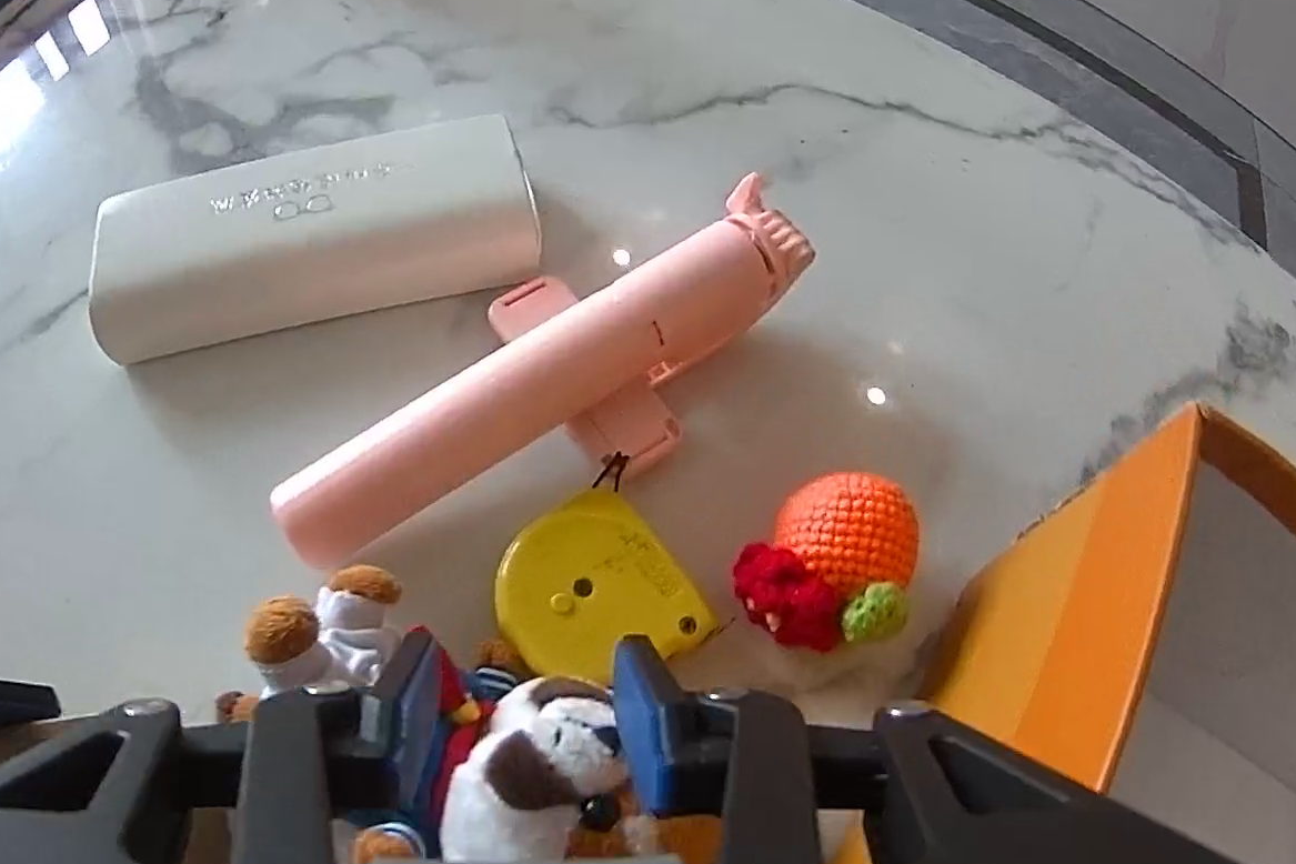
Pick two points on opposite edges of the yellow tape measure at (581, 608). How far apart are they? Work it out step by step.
Actual size ≈ 4.9 cm
Edges: (519, 656), (665, 546)
Size in the image = √((665 - 519)² + (656 - 546)²) = 183 px
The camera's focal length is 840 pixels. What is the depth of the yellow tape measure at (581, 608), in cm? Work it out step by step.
Distance = focal length · actual size / size in the image = 840 · 4.9 / 183 = 22.5 cm
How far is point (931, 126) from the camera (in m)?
0.33
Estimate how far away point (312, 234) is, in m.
0.26
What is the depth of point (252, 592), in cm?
24.0
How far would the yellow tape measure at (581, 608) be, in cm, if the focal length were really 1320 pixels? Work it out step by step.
Distance = focal length · actual size / size in the image = 1320 · 4.9 / 183 = 35.3 cm
